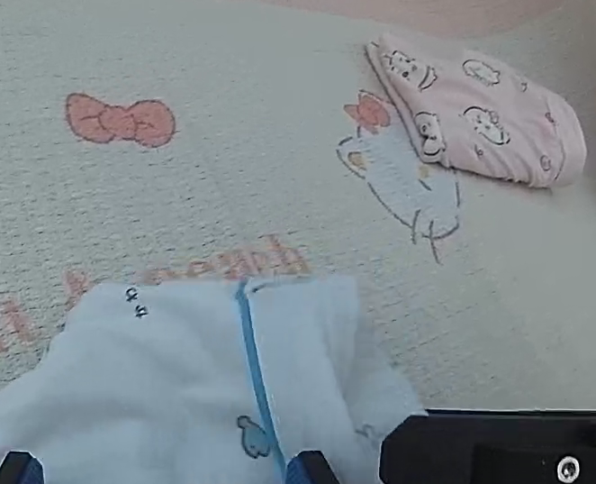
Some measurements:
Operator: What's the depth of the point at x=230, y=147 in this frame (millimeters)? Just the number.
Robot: 286
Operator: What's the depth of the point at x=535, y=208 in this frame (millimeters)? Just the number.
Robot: 441
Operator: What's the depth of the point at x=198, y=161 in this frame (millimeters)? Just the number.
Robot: 267
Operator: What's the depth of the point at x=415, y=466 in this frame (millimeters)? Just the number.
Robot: 108
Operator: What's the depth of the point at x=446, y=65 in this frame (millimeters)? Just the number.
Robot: 454
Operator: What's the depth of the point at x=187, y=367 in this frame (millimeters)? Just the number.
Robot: 146
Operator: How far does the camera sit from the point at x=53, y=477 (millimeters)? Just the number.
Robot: 118
